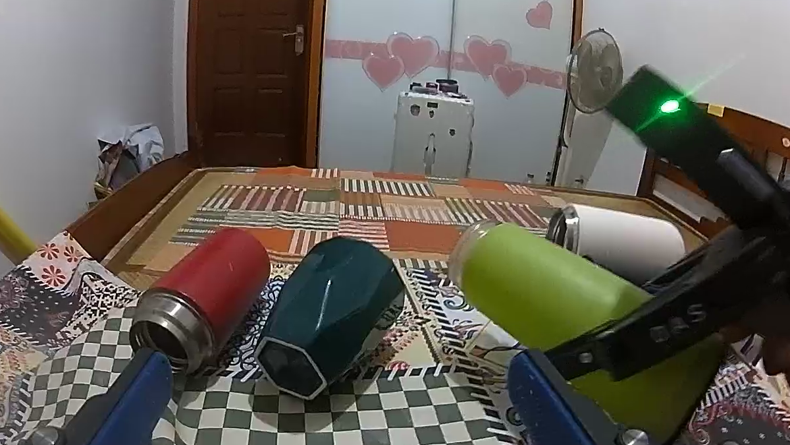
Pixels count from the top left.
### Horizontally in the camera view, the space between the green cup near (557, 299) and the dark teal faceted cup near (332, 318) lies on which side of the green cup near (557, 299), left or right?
Left.

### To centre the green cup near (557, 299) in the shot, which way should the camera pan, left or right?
Right.

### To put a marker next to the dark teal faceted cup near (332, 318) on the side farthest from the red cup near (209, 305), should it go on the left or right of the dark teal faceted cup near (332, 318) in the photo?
Right.

